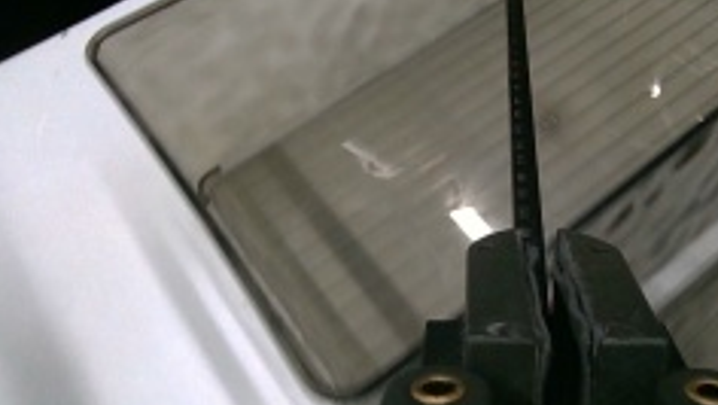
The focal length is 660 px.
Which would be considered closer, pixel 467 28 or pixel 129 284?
pixel 129 284

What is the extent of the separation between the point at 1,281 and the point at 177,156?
8.7 centimetres

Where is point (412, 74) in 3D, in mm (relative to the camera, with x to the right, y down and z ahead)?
(25, -56, 294)

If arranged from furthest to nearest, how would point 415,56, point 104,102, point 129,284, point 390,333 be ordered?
point 104,102 → point 415,56 → point 129,284 → point 390,333

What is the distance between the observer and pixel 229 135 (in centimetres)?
27.9

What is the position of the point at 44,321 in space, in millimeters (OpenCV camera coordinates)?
(-116, 45, 269)

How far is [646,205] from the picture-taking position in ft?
0.534

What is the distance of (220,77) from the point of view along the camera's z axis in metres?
0.262

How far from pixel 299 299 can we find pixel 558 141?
0.383ft

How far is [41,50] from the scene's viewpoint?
0.368m

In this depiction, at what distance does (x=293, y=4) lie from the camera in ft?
0.850

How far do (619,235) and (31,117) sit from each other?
0.926 feet

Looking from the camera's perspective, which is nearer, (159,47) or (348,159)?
(159,47)

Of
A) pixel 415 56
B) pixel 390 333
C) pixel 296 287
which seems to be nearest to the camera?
pixel 390 333

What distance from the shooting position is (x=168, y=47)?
0.243m

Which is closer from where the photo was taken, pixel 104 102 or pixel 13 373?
pixel 13 373

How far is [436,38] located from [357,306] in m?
0.134

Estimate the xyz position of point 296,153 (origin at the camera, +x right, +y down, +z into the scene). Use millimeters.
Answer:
(-24, -20, 285)

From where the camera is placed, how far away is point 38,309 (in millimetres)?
273

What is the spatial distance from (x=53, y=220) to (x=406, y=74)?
159 mm

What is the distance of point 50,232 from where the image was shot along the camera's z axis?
0.294 metres

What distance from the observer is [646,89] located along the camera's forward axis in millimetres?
260

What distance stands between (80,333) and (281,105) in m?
0.115
